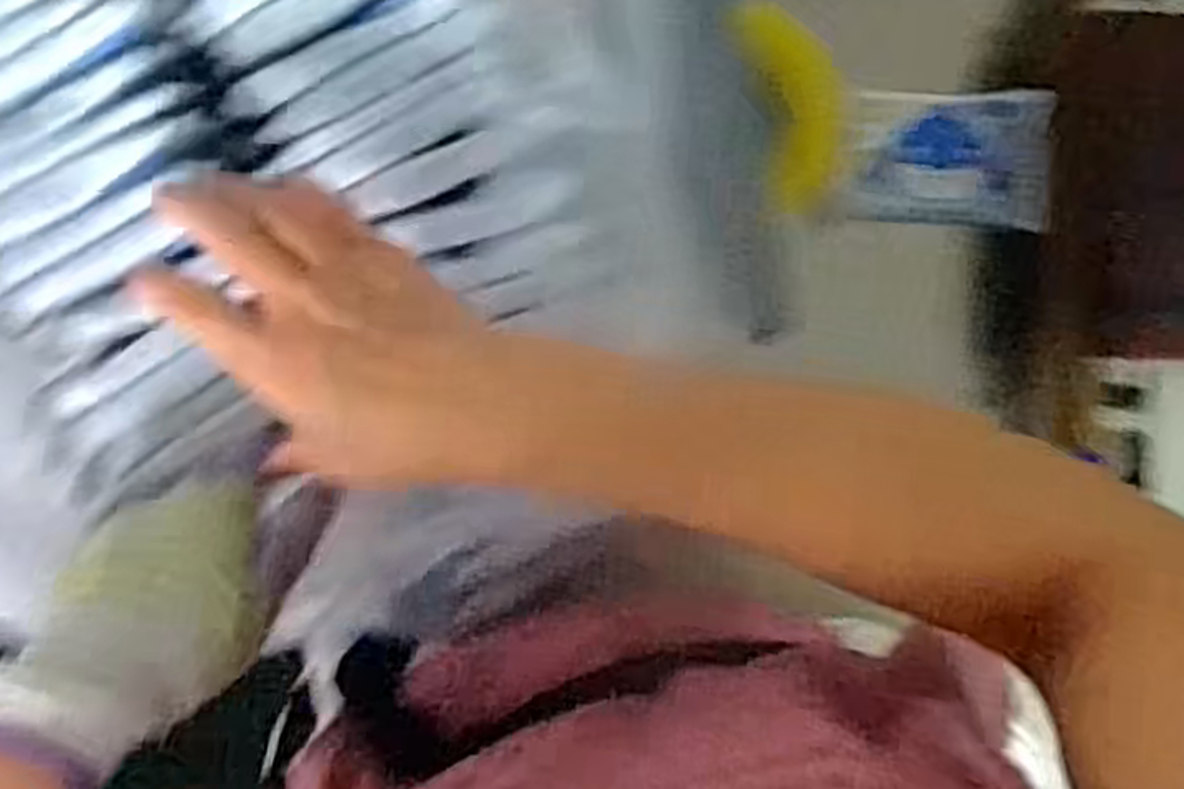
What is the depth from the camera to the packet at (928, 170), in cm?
68.3
